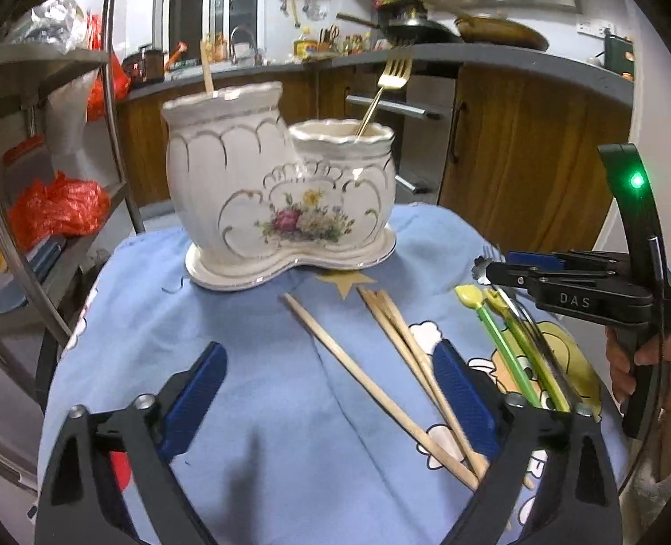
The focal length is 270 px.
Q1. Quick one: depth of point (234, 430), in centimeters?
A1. It's about 12.5 centimeters away.

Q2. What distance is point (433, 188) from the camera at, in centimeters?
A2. I'd say 65.8 centimeters.

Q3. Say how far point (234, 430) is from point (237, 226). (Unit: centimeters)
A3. Somewhere around 12.3 centimeters.

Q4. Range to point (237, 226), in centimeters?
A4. It's about 16.4 centimeters away.

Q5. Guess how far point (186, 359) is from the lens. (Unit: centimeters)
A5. Somewhere near 15.5 centimeters.

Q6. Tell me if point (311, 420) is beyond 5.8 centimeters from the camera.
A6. Yes.

